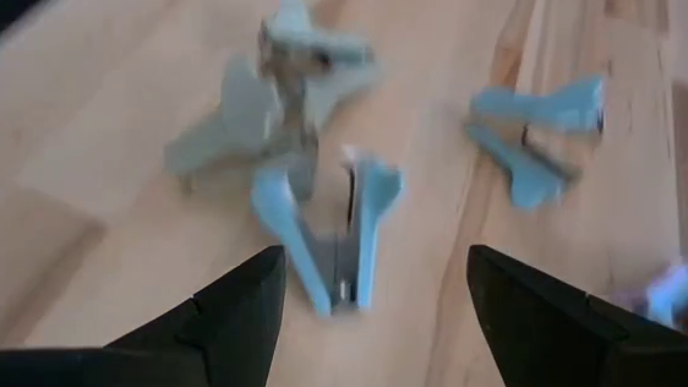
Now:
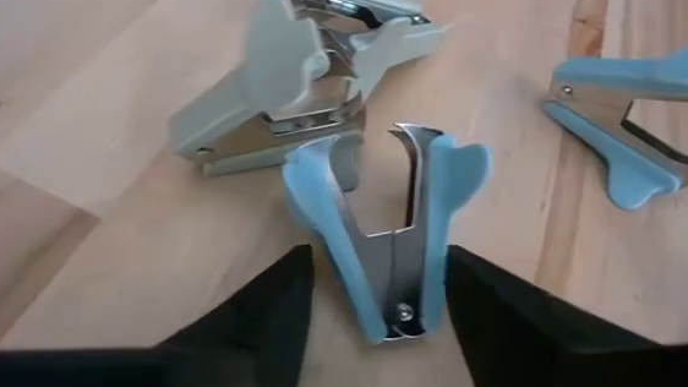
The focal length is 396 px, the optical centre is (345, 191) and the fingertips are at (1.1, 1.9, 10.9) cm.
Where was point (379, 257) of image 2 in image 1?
[327, 252]
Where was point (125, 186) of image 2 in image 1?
[129, 201]
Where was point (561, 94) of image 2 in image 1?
[476, 120]
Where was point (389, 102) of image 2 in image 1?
[339, 128]
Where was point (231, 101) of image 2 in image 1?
[214, 137]
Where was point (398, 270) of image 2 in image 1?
[340, 261]
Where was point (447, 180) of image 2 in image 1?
[374, 196]
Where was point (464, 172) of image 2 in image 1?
[385, 191]
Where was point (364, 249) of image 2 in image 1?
[314, 247]
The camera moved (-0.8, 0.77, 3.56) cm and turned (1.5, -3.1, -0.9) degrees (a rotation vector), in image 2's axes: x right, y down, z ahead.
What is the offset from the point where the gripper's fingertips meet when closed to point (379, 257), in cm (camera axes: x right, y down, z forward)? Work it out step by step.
Match in image 1: (327, 252)
Lens distortion: small
With the camera's turn undone = (327, 252) rotated by (-1.5, 3.1, 0.9) degrees = (347, 262)
Shift in x = 347 - 379 = -32 px
Pixels from centre = 347 - 345 = 2 px
Depth = (focal length × move right - pixels from centre × move ahead) / shift = (396 × (-0.8) - 2 × 3.56) / (-32) = (-316.8 - 7.12) / (-32) = -323.92 / (-32) = 10.1 cm
Right of the camera = (x - centre x) × depth / focal length = (379 - 345) × 10.1 / 396 = 0.9 cm
Down from the camera = (y - centre y) × depth / focal length = (257 - 191) × 10.1 / 396 = 1.7 cm
Offset = (right, down, depth) - fingertips = (0.9, 1.7, 10.1) - (1.1, 1.9, 10.9) = (-0.2, -0.2, -0.8) cm
Between the fingers? yes
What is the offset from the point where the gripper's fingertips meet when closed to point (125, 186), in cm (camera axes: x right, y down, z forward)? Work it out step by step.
Match in image 1: (129, 201)
Lens distortion: small
With the camera's turn undone = (129, 201) rotated by (-1.5, 3.1, 0.9) degrees = (156, 208)
Shift in x = 156 - 125 = 31 px
Pixels from centre = 156 - 345 = -189 px
Depth = (focal length × move right - pixels from centre × move ahead) / shift = (396 × (-0.8) - (-189) × 3.56) / 31 = (-316.8 - (-672.84)) / 31 = 356.04 / 31 = 11.5 cm
Right of the camera = (x - centre x) × depth / focal length = (125 - 345) × 11.5 / 396 = -6.4 cm
Down from the camera = (y - centre y) × depth / focal length = (186 - 191) × 11.5 / 396 = -0.1 cm
Offset = (right, down, depth) - fingertips = (-6.4, -0.1, 11.5) - (1.1, 1.9, 10.9) = (-7.5, -2.0, 0.6) cm
Between the fingers? no
